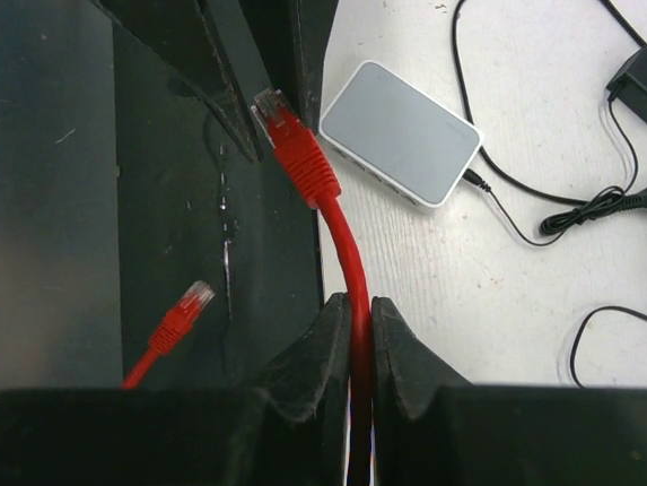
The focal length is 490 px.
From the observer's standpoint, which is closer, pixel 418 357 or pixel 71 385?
pixel 418 357

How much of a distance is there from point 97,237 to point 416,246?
21.8 cm

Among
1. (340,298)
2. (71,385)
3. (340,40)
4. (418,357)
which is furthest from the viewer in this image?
(340,40)

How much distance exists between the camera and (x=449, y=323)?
0.34 meters

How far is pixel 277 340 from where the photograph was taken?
33.7cm

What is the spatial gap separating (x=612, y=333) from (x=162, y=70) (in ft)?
1.25

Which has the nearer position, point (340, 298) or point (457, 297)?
point (340, 298)

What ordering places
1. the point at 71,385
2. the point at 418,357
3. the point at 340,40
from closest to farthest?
the point at 418,357 → the point at 71,385 → the point at 340,40

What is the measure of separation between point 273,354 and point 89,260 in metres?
0.14

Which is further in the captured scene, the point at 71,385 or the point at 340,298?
the point at 71,385

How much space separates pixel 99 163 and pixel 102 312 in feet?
0.33

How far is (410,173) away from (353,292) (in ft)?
0.71

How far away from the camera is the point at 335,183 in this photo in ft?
0.48

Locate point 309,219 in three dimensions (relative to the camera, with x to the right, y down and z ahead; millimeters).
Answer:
(-9, -16, 349)

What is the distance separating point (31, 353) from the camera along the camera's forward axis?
0.33m

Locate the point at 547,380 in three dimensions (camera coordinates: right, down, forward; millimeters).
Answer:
(161, 99, 338)

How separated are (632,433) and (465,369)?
0.33m

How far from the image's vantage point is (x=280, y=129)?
0.502 ft

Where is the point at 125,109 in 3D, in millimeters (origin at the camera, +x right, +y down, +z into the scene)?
(-137, -94, 356)

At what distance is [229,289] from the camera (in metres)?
0.34

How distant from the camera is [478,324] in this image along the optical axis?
13.48 inches

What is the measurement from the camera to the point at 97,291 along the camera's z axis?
0.34 metres

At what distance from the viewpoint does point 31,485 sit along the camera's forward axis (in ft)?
0.10
